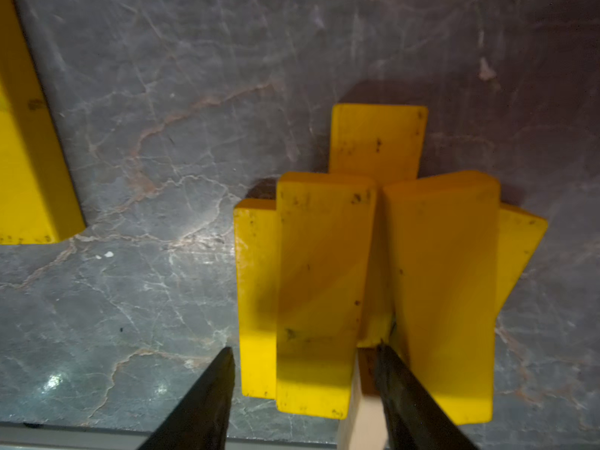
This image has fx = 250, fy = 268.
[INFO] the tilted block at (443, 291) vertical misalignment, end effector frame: Up: 3.2 cm
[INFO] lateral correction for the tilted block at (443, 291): Right
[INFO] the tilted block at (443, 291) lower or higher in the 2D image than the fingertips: Higher
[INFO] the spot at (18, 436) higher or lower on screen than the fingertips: Lower
